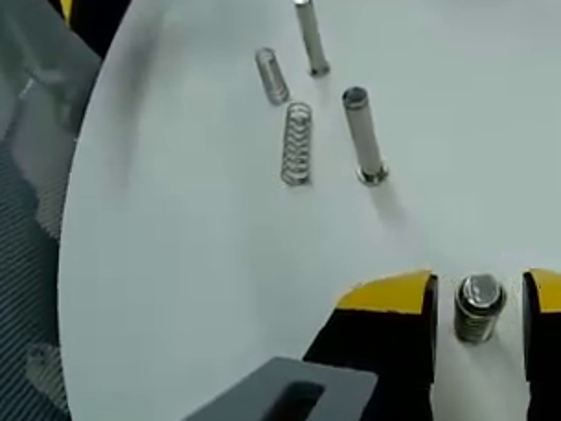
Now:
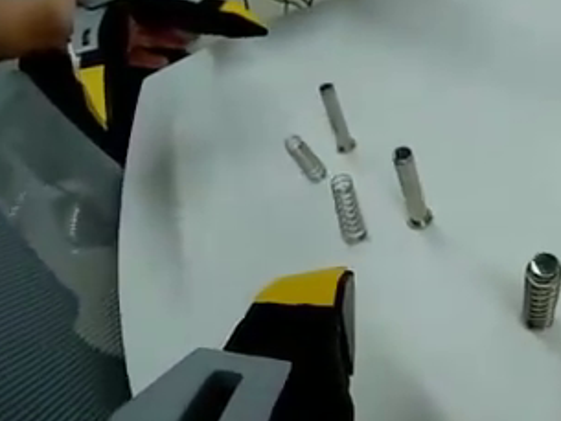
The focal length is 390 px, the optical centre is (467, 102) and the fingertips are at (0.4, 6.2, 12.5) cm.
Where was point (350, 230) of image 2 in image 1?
[292, 169]
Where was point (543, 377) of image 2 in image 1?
[478, 391]
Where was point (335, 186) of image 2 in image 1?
[291, 114]
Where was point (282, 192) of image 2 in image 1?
[240, 110]
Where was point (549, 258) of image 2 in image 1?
[487, 281]
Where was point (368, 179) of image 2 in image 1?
[331, 112]
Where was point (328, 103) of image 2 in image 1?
[304, 21]
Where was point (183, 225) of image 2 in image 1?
[142, 126]
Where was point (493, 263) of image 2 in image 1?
[443, 245]
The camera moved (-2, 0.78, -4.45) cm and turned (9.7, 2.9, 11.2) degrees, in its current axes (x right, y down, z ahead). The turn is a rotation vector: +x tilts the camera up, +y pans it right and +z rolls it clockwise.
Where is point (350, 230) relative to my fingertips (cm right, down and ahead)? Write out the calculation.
In image 1: (292, 169)
Lens distortion: significant, but it mostly cancels in the depth
With the camera's turn undone = (292, 169) rotated by (-9.7, -2.9, -11.2) degrees = (282, 280)
Parallax in x = 282 - 350 = -68 px
Pixels from centre = 282 - 467 = -185 px
Depth = (focal length * move right - pixels from centre * move ahead) / parallax = (390 * (-2) - (-185) * (-4.45)) / (-68) = (-780 - 823.25) / (-68) = -1603.25 / (-68) = 23.6 cm
Right of the camera ~ -7.6 cm
Down from the camera ~ 8.3 cm
Offset = (right, down, depth) - fingertips = (-7.6, 8.3, 23.6) - (0.4, 6.2, 12.5) = (-8.0, 2.1, 11.1) cm
Between the fingers? no
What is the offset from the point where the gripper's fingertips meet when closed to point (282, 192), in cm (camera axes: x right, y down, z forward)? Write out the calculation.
In image 1: (240, 110)
Lens distortion: too large to triangulate
Estimated depth ~ 26.6 cm
Right of the camera ~ -14.0 cm
Down from the camera ~ 6.8 cm
Offset = (right, down, depth) - fingertips = (-14.0, 6.8, 26.6) - (0.4, 6.2, 12.5) = (-14.4, 0.6, 14.1) cm
Between the fingers? no
